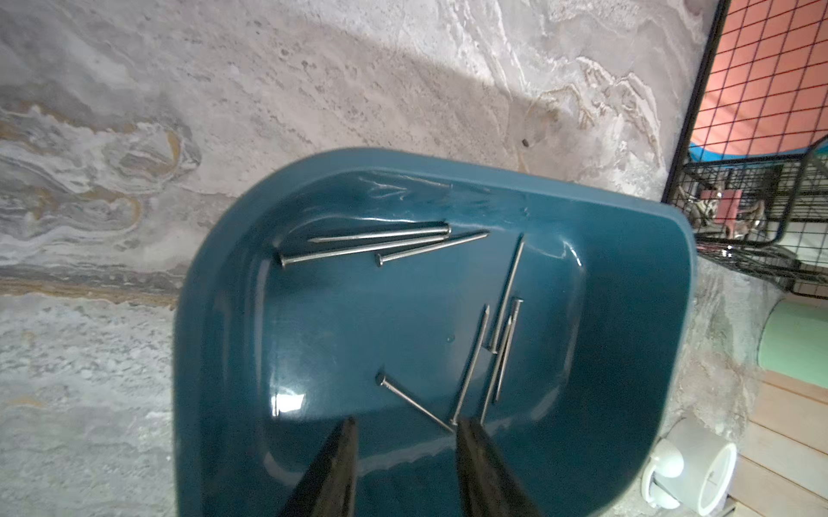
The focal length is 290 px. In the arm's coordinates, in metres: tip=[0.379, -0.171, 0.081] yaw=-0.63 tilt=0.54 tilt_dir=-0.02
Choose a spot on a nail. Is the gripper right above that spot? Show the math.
Nail: pixel (484, 320)
Where the gripper would land: (354, 345)
Error right in the picture: about 0.082 m
Error up in the picture: about 0.001 m
Picture right, in the arm's axes = (cos(yaw), sin(yaw)) = (cos(-0.63), sin(-0.63)) = (0.808, -0.589)
Picture up, in the arm's axes = (-sin(yaw), cos(yaw)) = (0.589, 0.808)
Move = error right * picture right + error up * picture up = 0.082 * (0.808, -0.589) + 0.001 * (0.589, 0.808) = (0.067, -0.047) m
New position = tip + move = (0.379, -0.171) + (0.067, -0.047) = (0.446, -0.218) m
Length of the move = sqrt(0.067^2 + (-0.047)^2) = 0.082 m
Lined up (within 0.02 m)? 0.082 >= 0.02, so no
